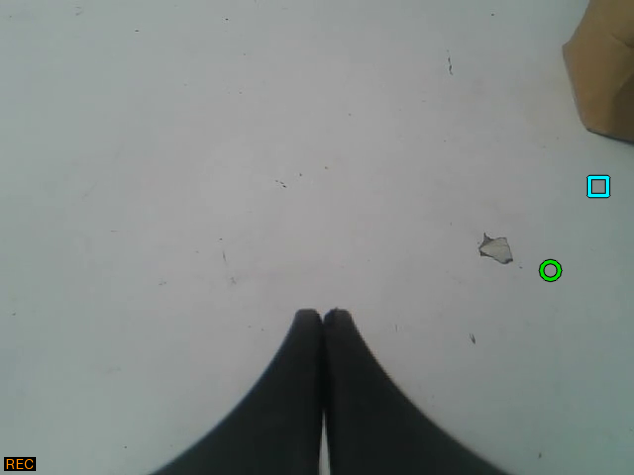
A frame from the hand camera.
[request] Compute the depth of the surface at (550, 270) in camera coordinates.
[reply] 29 cm
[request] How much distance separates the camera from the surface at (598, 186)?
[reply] 35 cm
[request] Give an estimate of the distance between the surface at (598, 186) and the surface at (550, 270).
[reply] 10 cm
